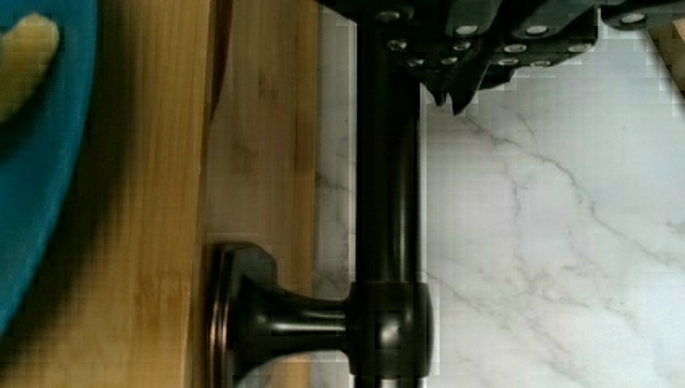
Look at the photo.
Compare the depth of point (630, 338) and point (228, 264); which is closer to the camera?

point (228, 264)

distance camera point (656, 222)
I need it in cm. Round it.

23 cm

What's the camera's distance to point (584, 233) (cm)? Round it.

23 cm

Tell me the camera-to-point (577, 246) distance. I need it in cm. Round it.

23 cm

